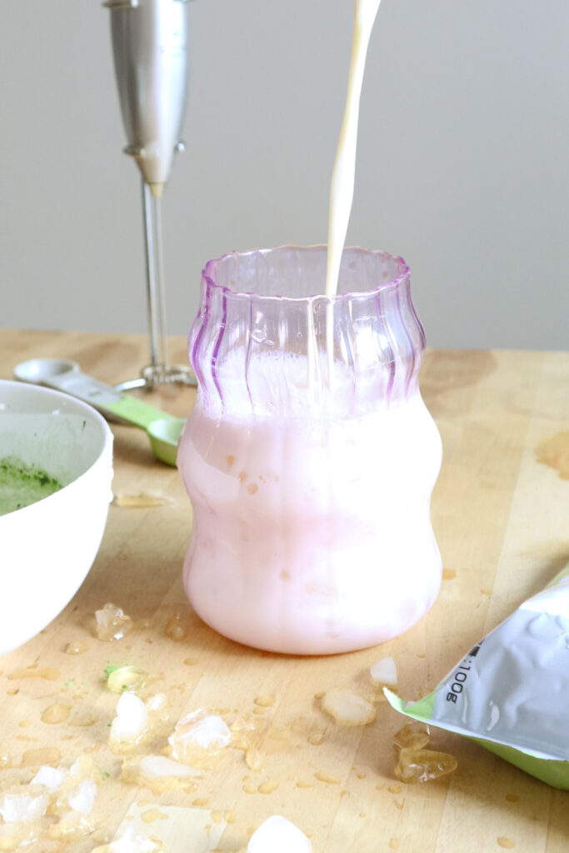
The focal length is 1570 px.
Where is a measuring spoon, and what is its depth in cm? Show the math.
Pixel: (106, 401)
Edges: (21, 361), (177, 440)
Apparent size = sqrt((177 - 21)**2 + (440 - 361)**2) = 175 px
Real size ~ 7.2 cm
Depth = focal length * real size / apparent size = 1570 * 7.2 / 175 = 64.6 cm
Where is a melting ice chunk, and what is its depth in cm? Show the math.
Pixel: (199, 738)
Edges: (172, 755), (224, 721)
Apparent size = sqrt((224 - 172)**2 + (755 - 721)**2) = 62 px
Real size ~ 1.8 cm
Depth = focal length * real size / apparent size = 1570 * 1.8 / 62 = 45.6 cm
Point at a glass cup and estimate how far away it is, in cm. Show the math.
Pixel: (311, 454)
Edges: (304, 249), (314, 651)
Apparent size = sqrt((314 - 304)**2 + (651 - 249)**2) = 402 px
Real size ~ 12.1 cm
Depth = focal length * real size / apparent size = 1570 * 12.1 / 402 = 47.3 cm
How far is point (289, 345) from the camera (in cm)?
46.0
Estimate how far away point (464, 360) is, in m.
0.708
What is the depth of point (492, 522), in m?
0.551
